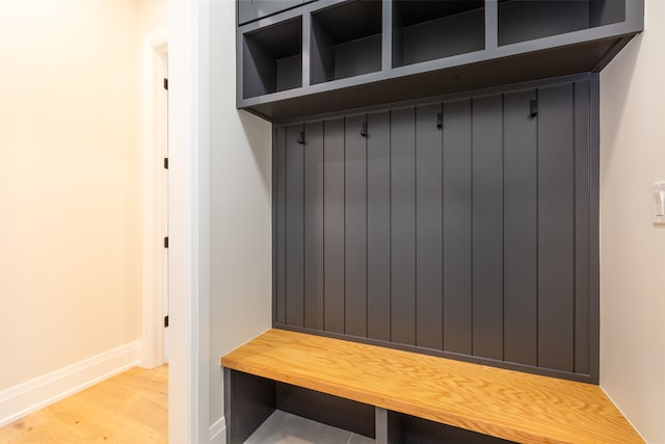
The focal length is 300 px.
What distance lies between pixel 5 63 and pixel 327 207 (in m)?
1.93

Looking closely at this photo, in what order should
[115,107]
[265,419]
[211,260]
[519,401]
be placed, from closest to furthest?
1. [519,401]
2. [211,260]
3. [265,419]
4. [115,107]

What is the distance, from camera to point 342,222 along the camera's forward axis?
1732 millimetres

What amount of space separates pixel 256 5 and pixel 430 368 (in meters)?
1.97

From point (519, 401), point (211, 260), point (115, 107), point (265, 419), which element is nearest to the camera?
point (519, 401)

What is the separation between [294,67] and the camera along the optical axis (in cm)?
181

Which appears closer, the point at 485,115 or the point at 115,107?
the point at 485,115

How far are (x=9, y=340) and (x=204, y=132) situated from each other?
1.64 meters

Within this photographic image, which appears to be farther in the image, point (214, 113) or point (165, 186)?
point (165, 186)

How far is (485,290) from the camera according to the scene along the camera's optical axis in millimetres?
1428

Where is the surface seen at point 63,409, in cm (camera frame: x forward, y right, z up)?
(177, -158, -110)

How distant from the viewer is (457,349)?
4.83ft

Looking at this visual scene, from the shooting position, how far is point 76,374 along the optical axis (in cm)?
194

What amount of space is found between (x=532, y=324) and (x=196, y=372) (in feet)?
4.96

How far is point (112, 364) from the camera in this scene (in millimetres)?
2145

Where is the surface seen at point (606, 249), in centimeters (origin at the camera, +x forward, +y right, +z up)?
(120, 109, -11)

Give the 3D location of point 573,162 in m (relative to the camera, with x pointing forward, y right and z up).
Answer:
(1.29, 1.03, 0.25)

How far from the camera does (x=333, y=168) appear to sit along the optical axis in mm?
1747

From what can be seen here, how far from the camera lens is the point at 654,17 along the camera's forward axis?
91 centimetres

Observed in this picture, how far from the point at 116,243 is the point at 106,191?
0.38 meters

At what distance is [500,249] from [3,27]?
2.84 metres

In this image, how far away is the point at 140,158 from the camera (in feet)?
7.57
